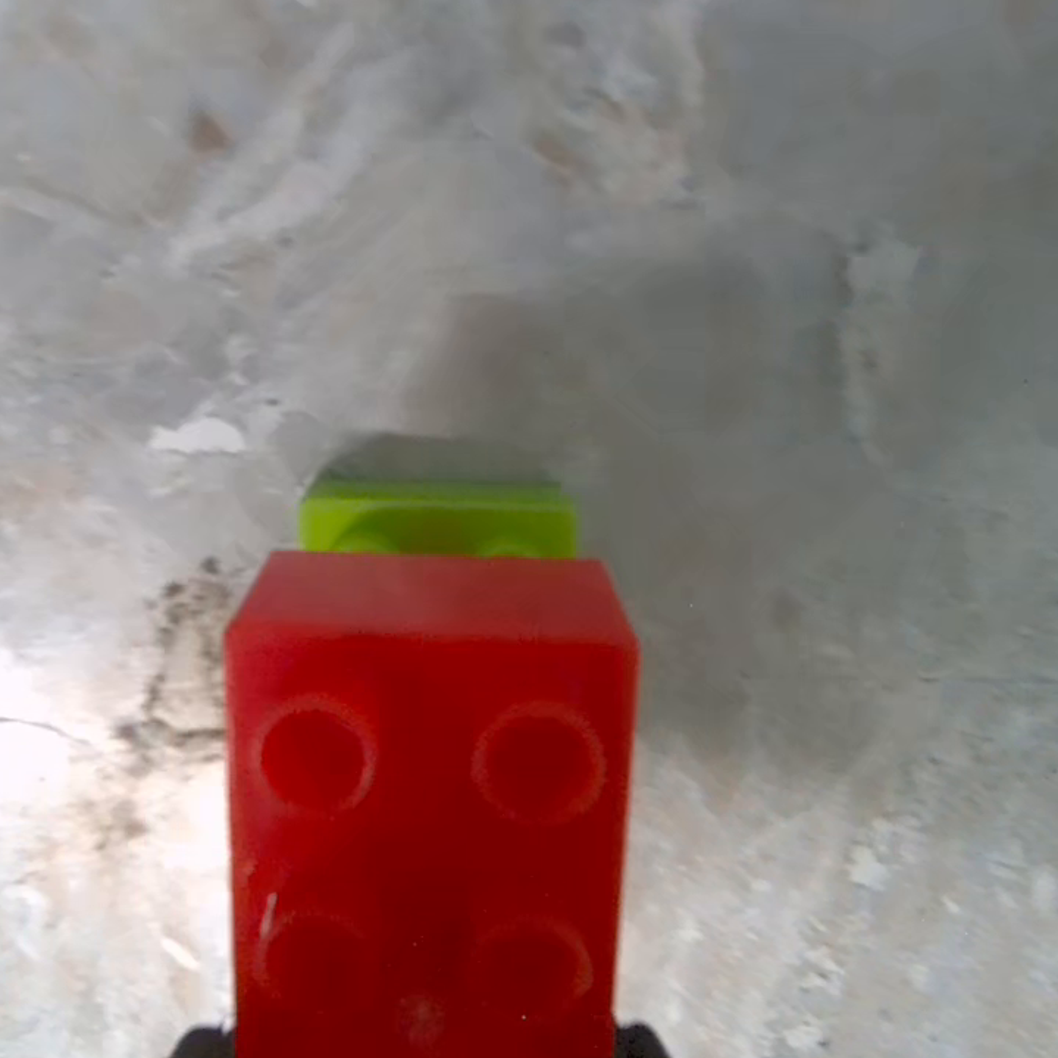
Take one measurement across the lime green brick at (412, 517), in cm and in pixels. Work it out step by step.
Physical span ≈ 3.1 cm
Edge pixels: (300, 515), (576, 522)
Span in pixels = √((576 − 300)² + (522 − 515)²) = 276 px
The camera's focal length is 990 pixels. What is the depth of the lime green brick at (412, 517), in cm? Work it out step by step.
Depth = focal length × physical span ÷ span in pixels = 990 × 3.1 ÷ 276 = 11.1 cm
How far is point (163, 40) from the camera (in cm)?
11.0
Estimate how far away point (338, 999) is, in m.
0.079
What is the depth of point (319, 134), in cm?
11.2
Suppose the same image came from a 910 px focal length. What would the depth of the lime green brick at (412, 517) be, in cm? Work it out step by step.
Depth = focal length × physical span ÷ span in pixels = 910 × 3.1 ÷ 276 = 10.2 cm
